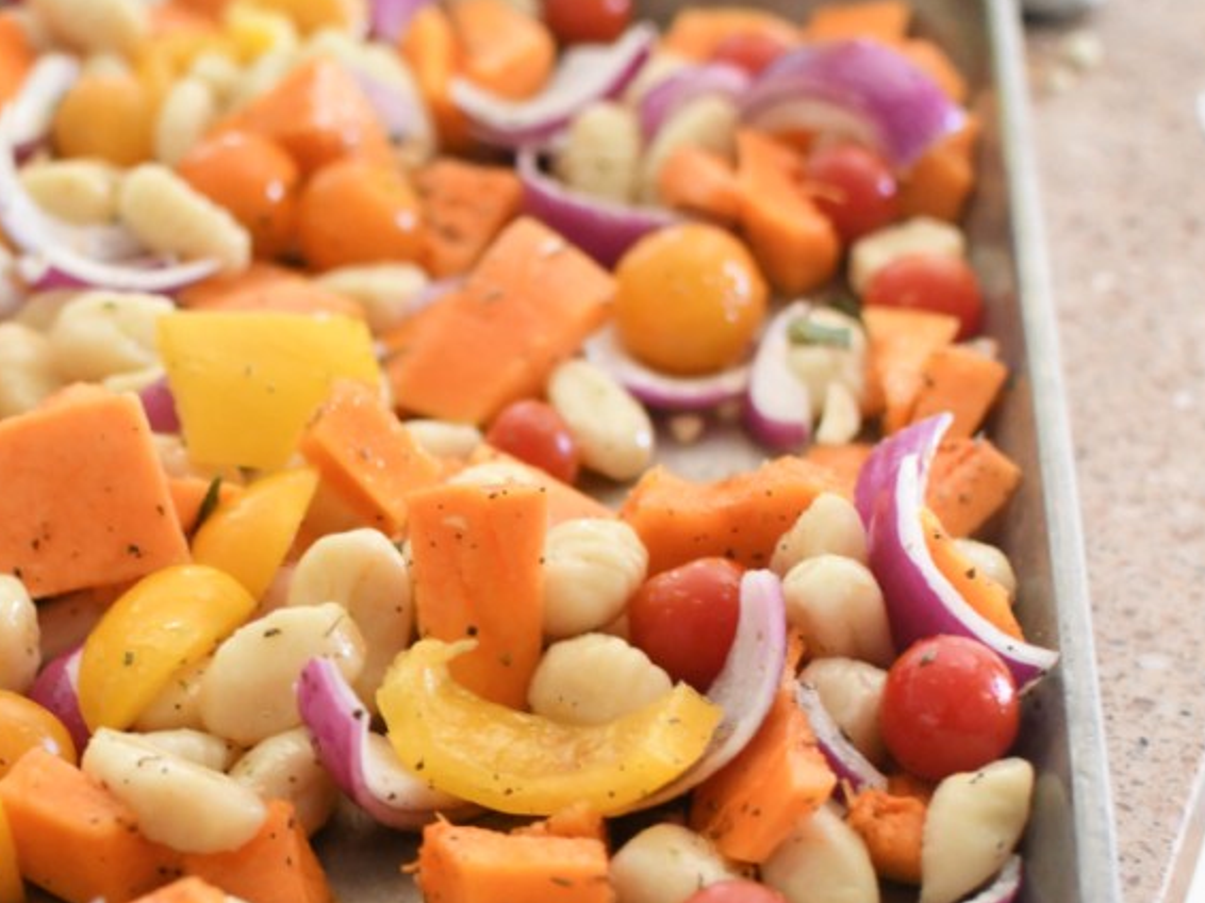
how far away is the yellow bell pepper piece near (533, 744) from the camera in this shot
~64.3 cm

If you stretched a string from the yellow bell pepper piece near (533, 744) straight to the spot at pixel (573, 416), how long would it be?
~12.1 cm

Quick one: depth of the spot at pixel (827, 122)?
~83.3 cm

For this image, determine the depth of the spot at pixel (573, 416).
~74.3 cm

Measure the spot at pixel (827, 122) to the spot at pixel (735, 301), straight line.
~8.7 cm

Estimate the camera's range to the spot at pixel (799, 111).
~83.3 cm

